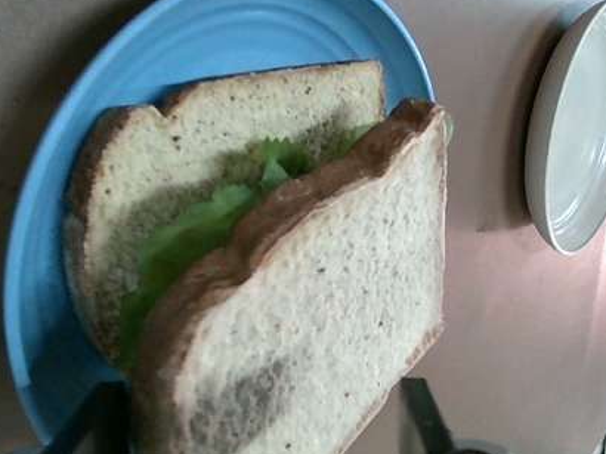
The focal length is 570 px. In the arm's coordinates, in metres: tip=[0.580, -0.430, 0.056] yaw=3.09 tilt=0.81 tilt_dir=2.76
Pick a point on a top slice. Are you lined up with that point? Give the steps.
Top slice: at (297, 342)
Spot straight below the gripper: (266, 401)
Offset right in the image ≈ 0.013 m
Offset up in the image ≈ 0.015 m
Image right, in the arm's axes = (cos(yaw), sin(yaw)) = (cos(3.09), sin(3.09)) = (-0.999, 0.052)
Image up, in the arm's axes = (-sin(yaw), cos(yaw)) = (-0.052, -0.999)
Move = offset right × image right + offset up × image up = 0.013 × (-0.999, 0.052) + 0.015 × (-0.052, -0.999) = (-0.014, -0.014) m
Target = tip + move = (0.580, -0.430) + (-0.014, -0.014) = (0.566, -0.444) m
Length of the move = √((-0.014)² + (-0.014)²) = 0.01980 m
Lined up (within 0.02 m)? 0.01980 < 0.02, so yes
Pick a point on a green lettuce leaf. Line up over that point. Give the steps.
Green lettuce leaf: at (195, 246)
Spot straight below the gripper: (266, 401)
Offset right in the image ≈ 0.000 m
Offset up in the image ≈ 0.040 m
Image right, in the arm's axes = (cos(yaw), sin(yaw)) = (cos(3.09), sin(3.09)) = (-0.999, 0.052)
Image up, in the arm's axes = (-sin(yaw), cos(yaw)) = (-0.052, -0.999)
Move = offset right × image right + offset up × image up = 0.000 × (-0.999, 0.052) + 0.040 × (-0.052, -0.999) = (-0.002, -0.040) m
Target = tip + move = (0.580, -0.430) + (-0.002, -0.040) = (0.578, -0.470) m
Length of the move = √((-0.002)² + (-0.040)²) = 0.040 m
Lined up before the move (within 0.02 m)? 0.040 ≥ 0.02, so no
